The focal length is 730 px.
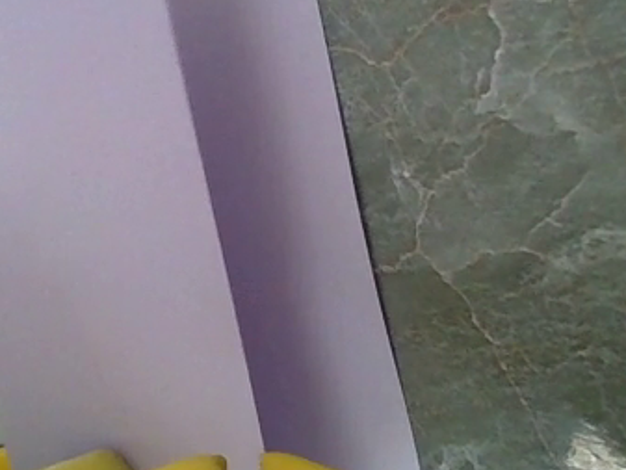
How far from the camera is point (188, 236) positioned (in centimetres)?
11.5

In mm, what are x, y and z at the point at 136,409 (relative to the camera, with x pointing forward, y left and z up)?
(126, 31, -31)

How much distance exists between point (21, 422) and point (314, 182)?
78 mm

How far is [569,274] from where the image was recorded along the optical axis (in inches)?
3.57

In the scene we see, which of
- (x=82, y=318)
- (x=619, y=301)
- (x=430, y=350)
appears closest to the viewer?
(x=619, y=301)

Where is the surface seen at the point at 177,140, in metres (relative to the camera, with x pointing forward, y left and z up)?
(0.111, 0.021, 0.015)

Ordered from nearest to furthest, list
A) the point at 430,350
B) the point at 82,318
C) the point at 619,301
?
the point at 619,301 < the point at 430,350 < the point at 82,318

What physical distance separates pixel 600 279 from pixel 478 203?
0.057 feet

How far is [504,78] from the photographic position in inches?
3.53

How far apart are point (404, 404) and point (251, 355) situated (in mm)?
35

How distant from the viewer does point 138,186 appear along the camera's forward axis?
4.61 inches

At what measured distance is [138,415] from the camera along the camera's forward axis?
12.6cm

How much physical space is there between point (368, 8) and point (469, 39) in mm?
16

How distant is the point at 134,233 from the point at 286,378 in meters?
0.039

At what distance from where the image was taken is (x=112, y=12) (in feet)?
0.364

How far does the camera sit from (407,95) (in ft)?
0.328

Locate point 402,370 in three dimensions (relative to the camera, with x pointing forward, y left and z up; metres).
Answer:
(0.114, -0.013, -0.021)

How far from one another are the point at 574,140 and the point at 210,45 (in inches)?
2.62

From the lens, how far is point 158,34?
108mm

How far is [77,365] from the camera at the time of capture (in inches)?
5.16

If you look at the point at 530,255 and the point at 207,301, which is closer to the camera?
the point at 530,255

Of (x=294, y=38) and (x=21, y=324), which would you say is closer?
(x=294, y=38)
